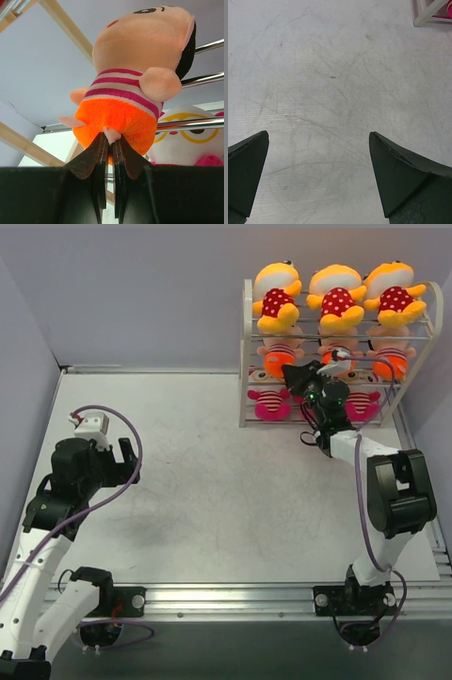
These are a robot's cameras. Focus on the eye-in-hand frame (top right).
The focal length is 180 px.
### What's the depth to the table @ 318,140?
35.0 centimetres

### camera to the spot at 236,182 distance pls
9.1 centimetres

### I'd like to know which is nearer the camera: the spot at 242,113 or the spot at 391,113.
the spot at 242,113

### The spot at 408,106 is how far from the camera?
41.4 centimetres

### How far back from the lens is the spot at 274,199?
31.2 centimetres

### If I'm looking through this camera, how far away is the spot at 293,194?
32.2 centimetres

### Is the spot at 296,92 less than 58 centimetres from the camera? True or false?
true

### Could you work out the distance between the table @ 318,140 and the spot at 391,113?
16.6 centimetres

